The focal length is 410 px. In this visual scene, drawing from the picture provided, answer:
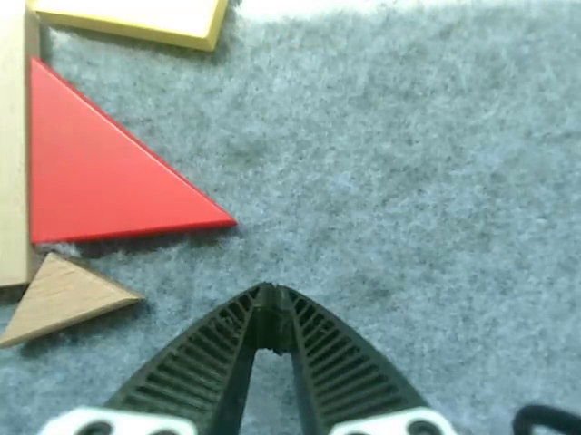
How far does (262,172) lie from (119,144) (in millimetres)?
49

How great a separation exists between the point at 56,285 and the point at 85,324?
0.055 feet

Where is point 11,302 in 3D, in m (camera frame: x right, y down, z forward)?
(-0.099, 0.029, 0.141)

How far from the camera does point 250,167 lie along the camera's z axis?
0.14 meters

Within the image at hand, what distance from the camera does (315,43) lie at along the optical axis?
14.9cm

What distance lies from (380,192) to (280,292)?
0.161 ft

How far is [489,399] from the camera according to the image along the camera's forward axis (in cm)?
12.8

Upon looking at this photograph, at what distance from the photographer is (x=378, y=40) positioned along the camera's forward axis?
0.15 metres

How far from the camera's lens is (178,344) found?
0.312 ft

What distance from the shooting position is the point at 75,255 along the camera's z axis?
14.2cm

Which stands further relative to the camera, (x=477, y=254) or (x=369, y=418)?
(x=477, y=254)

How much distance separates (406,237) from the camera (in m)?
0.14

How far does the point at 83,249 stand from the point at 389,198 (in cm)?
10.7

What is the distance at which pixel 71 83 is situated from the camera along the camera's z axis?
0.500ft

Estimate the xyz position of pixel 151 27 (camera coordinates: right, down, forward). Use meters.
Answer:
(-0.053, -0.068, 0.146)

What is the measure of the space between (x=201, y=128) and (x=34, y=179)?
5.8 centimetres

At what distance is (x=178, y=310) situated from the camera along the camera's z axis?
0.451ft

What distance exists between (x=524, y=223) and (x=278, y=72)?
99mm

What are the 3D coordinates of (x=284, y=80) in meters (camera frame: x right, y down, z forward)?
(-0.006, -0.050, 0.148)

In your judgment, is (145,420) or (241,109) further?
(241,109)

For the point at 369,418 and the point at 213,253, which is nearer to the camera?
the point at 369,418
